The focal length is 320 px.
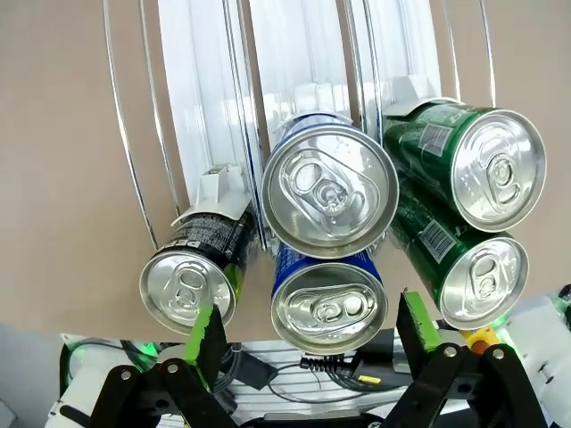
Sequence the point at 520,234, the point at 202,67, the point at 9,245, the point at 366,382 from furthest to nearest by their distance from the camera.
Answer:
the point at 366,382, the point at 9,245, the point at 520,234, the point at 202,67

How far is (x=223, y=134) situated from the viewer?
24.2 cm

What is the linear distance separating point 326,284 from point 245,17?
19.9 centimetres

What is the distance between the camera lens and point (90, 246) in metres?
0.29

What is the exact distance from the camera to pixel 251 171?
0.821ft

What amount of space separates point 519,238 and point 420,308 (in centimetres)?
23.4

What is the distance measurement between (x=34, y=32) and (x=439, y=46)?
1.239 ft

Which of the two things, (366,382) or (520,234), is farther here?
(366,382)

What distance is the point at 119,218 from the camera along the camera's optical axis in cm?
28.1

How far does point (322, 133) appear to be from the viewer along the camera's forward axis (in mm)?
111

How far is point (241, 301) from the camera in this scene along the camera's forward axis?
1.010ft

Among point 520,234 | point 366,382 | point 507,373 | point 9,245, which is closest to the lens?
point 507,373

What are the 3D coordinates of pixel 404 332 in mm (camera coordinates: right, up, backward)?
(53, -51, -131)

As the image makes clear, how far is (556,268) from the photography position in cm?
28.2

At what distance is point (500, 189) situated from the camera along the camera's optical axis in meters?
0.11

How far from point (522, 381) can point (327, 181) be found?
0.10 m

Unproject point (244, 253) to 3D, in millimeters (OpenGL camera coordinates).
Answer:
(-25, -22, -197)

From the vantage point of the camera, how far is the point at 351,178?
115mm

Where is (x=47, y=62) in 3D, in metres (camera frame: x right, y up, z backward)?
(-0.229, 0.150, -0.225)

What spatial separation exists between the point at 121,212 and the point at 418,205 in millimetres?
253

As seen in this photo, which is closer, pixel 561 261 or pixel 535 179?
pixel 535 179

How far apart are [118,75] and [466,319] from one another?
0.992 feet

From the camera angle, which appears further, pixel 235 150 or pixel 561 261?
pixel 561 261
